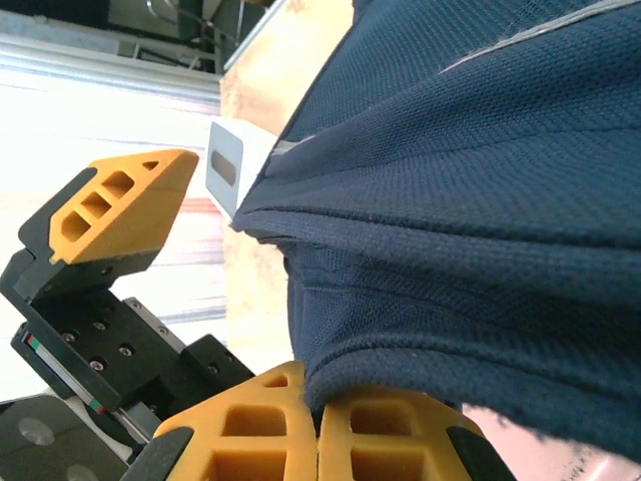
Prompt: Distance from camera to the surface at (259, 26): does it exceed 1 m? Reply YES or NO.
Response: NO

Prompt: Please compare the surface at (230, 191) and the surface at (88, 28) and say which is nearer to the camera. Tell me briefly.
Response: Closer: the surface at (230, 191)

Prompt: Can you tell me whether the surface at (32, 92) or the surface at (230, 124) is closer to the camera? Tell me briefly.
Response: Closer: the surface at (230, 124)

